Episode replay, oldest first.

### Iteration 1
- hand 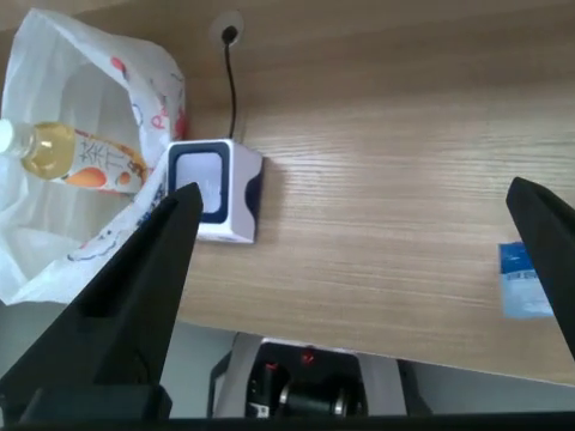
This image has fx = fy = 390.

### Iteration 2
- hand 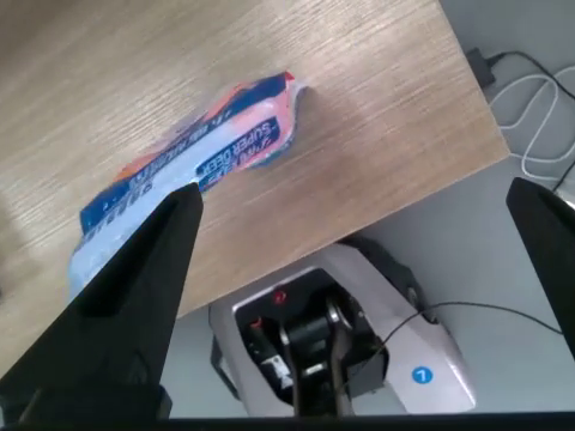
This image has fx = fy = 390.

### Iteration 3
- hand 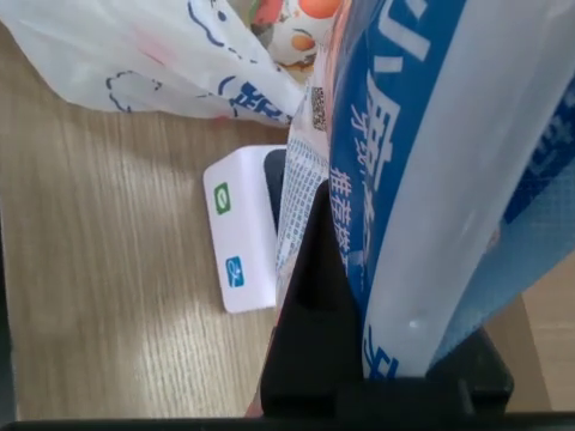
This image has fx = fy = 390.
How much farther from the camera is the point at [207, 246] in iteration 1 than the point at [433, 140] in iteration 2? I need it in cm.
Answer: 20.8
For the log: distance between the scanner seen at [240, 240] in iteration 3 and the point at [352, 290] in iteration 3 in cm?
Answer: 15.9
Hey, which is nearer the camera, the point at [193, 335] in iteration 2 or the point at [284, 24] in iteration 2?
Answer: point at [284, 24] in iteration 2
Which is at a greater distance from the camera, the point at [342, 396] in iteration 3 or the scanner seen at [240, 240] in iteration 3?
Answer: scanner seen at [240, 240] in iteration 3
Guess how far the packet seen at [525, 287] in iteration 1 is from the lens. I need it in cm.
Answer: 21.2
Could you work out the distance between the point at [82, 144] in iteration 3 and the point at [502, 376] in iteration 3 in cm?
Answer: 24.2
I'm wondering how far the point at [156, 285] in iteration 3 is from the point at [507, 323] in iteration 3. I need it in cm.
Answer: 37.9
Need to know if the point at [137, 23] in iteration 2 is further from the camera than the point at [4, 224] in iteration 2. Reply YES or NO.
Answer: NO
